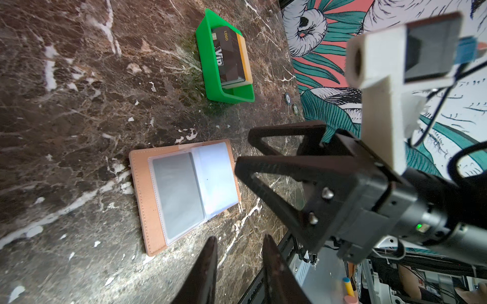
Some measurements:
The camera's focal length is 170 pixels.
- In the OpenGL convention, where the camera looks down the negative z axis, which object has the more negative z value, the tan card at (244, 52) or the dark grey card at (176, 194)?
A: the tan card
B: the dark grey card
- A: the tan card
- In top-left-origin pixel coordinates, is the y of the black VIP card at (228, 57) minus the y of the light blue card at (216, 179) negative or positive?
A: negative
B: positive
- A: negative
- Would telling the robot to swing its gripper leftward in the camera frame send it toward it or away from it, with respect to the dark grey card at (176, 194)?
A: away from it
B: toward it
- B: toward it
